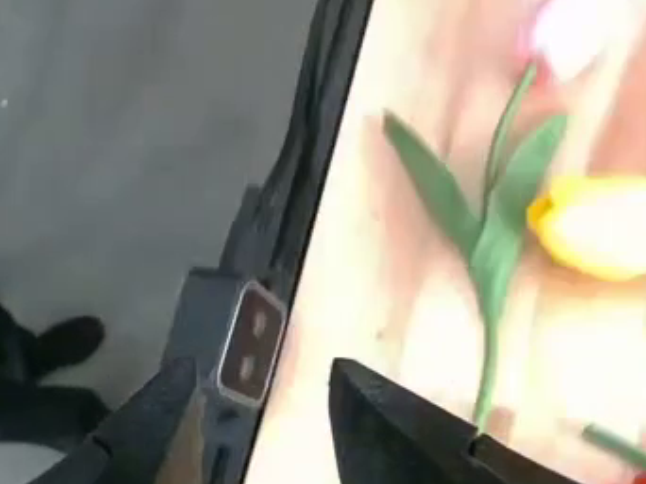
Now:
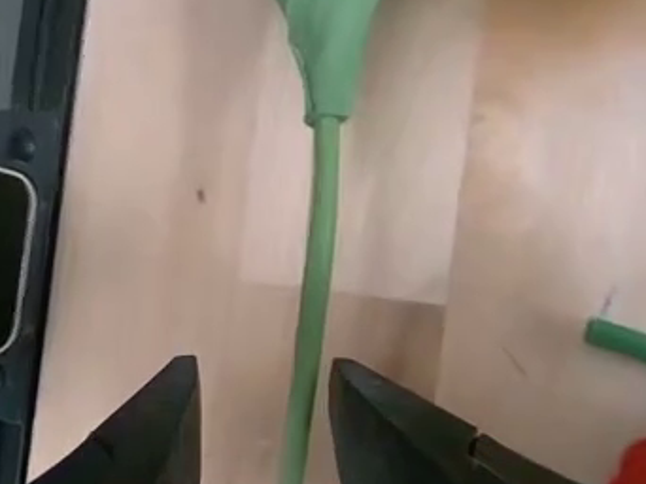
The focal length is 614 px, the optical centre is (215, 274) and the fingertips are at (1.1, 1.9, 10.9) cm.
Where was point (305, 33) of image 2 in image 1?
[481, 275]
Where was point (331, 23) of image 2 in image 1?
[495, 273]
